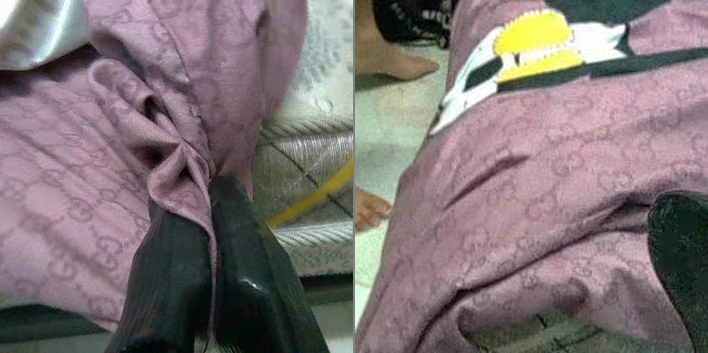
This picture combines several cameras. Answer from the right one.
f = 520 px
What's the distance from my viewpoint to pixel (414,322)? (Unit: meters) Return JSON.
Answer:
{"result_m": 0.253}
Estimate how far from the lens pixel (557,273) is. (Unit: meters) Return JSON.
Answer:
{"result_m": 0.236}
Quick one: depth of pixel (648,299)? (Unit: meters) Return JSON.
Answer:
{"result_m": 0.236}
What's the distance between pixel (550,216) and pixel (656,189)? (Unit: meters) Return JSON.
Answer:
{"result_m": 0.051}
From the camera, how far is pixel (532,187)? (Unit: meters) Return JSON.
Answer:
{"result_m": 0.257}
Give me the depth of pixel (537,352). (Unit: meters) Return JSON.
Answer:
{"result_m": 0.281}
Based on this photo, what's the distance between pixel (414,322) and pixel (537,352)? (Unit: meters) Return JSON.
Answer:
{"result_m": 0.071}
